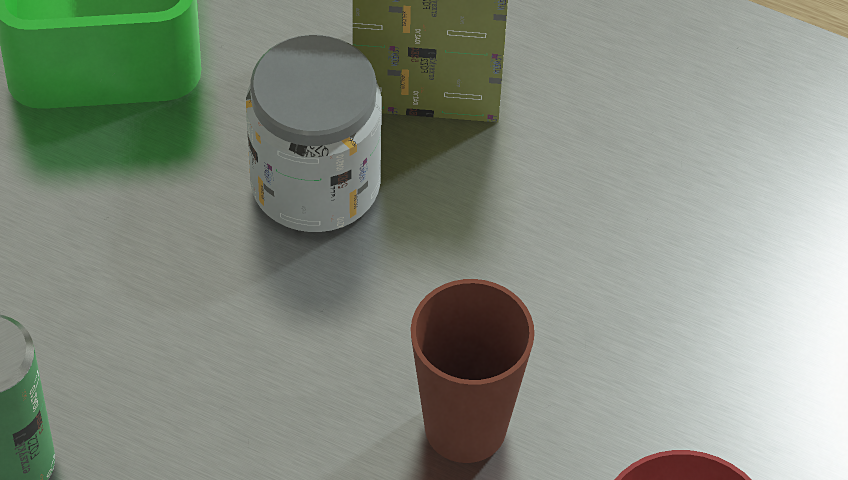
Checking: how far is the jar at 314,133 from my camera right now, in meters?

1.60 meters.

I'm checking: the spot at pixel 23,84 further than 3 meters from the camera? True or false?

False.

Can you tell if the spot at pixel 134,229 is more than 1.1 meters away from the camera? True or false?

True.

